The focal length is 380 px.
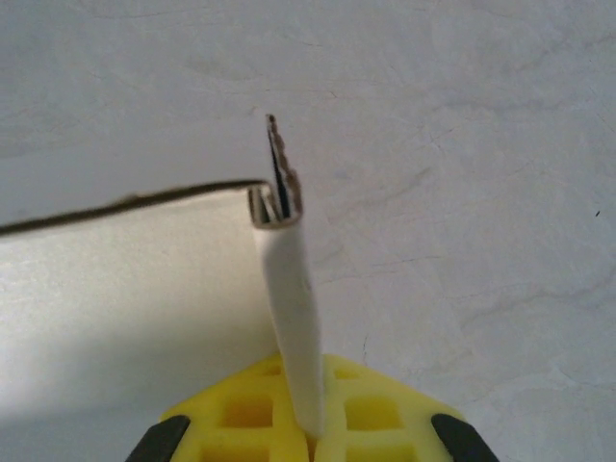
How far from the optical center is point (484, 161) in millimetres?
311

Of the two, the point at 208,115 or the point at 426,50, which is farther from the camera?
the point at 426,50

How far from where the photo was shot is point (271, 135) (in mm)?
265

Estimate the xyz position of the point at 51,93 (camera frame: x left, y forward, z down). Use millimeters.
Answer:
(157, 233, -86)

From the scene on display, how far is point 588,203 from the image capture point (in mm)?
338

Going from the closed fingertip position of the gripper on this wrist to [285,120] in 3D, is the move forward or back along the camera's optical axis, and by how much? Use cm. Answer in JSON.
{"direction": "forward", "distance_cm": 17.6}

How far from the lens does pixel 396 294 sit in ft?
0.941

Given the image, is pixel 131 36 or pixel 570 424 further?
pixel 570 424

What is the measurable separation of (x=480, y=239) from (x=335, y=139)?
5.72 inches

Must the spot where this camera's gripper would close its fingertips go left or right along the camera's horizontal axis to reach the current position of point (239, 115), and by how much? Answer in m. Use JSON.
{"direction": "left", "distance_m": 0.046}

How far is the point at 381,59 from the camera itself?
290mm

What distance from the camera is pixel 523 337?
315 mm

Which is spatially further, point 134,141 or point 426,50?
point 426,50

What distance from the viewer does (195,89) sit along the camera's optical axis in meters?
0.254

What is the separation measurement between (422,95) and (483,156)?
72 millimetres

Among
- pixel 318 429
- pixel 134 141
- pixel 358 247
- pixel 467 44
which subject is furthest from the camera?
pixel 467 44

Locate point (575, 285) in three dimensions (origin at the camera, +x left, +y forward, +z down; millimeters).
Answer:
(-240, 332, 47)

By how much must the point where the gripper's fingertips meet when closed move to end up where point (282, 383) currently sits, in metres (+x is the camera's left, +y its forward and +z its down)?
(0.006, -0.017, -0.005)

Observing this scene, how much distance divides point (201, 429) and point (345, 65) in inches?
10.84

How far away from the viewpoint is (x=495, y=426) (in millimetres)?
305

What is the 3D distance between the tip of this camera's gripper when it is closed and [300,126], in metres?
0.211

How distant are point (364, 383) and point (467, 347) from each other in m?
0.263

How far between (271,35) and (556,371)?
35.9 centimetres

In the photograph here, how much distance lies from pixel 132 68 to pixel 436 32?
23.3 centimetres

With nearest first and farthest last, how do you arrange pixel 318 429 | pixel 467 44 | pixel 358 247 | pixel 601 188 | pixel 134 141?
pixel 318 429 < pixel 134 141 < pixel 358 247 < pixel 467 44 < pixel 601 188

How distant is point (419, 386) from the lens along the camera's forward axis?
0.289 m

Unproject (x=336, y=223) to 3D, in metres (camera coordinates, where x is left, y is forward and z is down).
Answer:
(-0.024, 0.277, -0.006)
